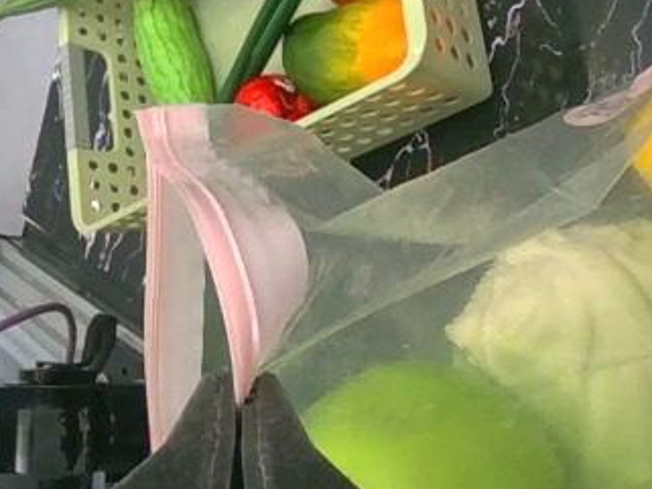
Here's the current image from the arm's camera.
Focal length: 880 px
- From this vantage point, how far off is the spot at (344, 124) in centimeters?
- 46.3 centimeters
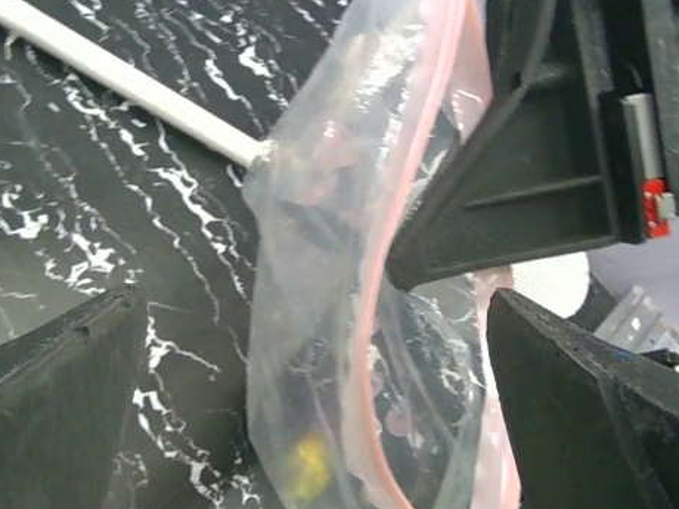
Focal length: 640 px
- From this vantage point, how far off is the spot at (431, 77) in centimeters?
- 19.7 centimeters
